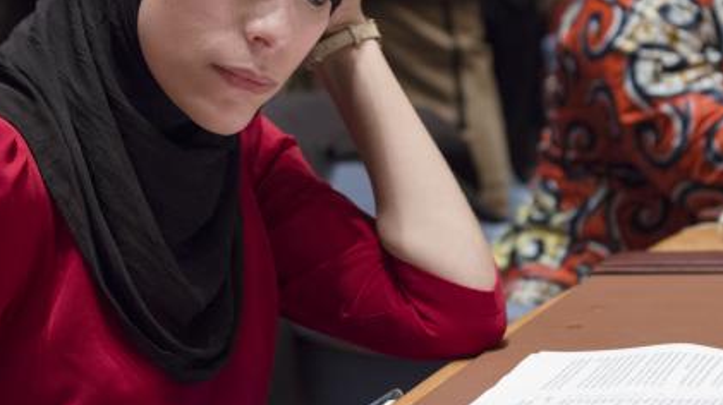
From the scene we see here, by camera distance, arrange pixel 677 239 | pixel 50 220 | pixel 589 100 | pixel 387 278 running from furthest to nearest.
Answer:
1. pixel 589 100
2. pixel 677 239
3. pixel 387 278
4. pixel 50 220

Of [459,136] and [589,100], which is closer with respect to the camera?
[589,100]

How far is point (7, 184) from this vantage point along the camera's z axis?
120 centimetres

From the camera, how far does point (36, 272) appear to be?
4.12 feet

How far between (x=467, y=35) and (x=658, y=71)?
1342 mm

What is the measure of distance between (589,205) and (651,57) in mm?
241

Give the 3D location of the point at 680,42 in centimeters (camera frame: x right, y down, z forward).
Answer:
(41, -20, 224)

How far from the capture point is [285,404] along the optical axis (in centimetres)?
224

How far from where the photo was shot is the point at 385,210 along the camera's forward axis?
1.58m

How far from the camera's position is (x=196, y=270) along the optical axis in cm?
139

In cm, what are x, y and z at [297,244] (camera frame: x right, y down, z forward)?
(-6, 4, 159)

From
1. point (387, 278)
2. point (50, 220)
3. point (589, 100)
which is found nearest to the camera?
point (50, 220)

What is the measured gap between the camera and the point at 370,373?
222cm

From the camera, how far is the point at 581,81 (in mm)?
2311

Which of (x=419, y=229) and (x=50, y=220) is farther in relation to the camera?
(x=419, y=229)

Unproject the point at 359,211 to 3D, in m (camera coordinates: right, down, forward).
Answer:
(0.00, 0.01, 1.60)

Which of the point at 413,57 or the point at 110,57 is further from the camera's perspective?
the point at 413,57

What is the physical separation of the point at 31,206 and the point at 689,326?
532mm

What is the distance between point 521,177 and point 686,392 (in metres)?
4.66

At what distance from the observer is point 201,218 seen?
1.39 meters

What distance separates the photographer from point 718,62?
2311 millimetres

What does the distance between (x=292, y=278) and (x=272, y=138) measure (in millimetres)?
136

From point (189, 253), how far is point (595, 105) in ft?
3.32
